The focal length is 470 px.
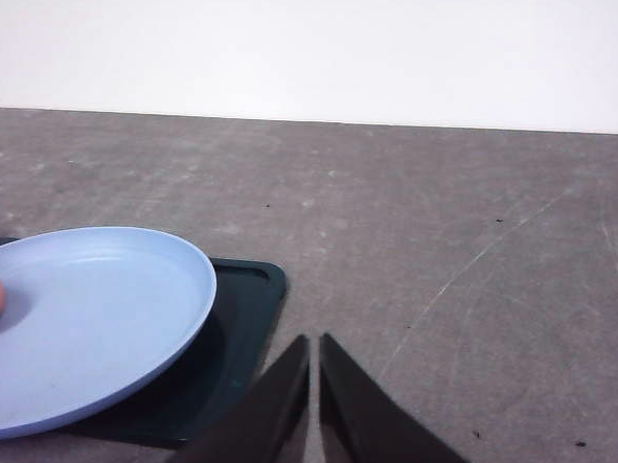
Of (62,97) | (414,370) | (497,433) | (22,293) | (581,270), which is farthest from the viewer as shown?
(62,97)

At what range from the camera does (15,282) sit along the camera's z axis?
0.343 meters

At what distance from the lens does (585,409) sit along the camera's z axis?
10.33 inches

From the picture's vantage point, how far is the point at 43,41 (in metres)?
0.707

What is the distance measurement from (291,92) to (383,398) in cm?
65.2

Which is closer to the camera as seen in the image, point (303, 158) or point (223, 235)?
point (223, 235)

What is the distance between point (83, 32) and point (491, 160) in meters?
0.597

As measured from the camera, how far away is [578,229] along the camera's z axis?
0.435 metres

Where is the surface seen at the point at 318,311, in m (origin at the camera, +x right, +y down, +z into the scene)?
(0.007, 0.057, 0.333)

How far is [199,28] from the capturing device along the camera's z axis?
2.192 ft

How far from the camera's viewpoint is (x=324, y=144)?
0.629 metres

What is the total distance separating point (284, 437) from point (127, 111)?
2.487 feet

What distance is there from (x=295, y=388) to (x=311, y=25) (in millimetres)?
636

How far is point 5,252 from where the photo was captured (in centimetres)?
35.1

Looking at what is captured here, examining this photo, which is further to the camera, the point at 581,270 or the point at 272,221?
the point at 272,221

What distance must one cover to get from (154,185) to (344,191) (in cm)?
20.6

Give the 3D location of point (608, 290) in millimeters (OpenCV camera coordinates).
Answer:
(225, 44, 356)

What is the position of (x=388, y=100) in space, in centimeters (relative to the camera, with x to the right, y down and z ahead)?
(11.4, -18.8, 68.2)

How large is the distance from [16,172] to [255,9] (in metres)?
0.365

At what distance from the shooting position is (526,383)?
0.913 feet

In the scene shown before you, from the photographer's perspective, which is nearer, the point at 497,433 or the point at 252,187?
the point at 497,433

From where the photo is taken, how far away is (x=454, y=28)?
2.050 feet

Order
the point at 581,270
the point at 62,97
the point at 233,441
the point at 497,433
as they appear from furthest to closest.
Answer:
1. the point at 62,97
2. the point at 581,270
3. the point at 497,433
4. the point at 233,441
